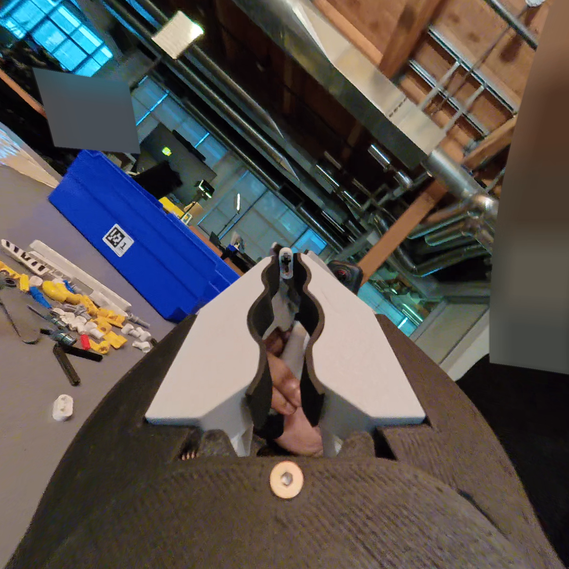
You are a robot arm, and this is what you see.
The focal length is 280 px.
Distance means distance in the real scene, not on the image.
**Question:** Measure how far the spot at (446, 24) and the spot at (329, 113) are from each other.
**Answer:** 5.5 feet

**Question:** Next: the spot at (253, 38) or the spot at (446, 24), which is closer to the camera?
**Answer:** the spot at (446, 24)

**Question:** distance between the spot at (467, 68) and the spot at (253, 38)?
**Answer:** 9.0 feet

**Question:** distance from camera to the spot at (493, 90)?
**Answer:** 7.9 feet

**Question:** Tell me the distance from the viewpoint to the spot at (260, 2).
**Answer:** 8.1 feet

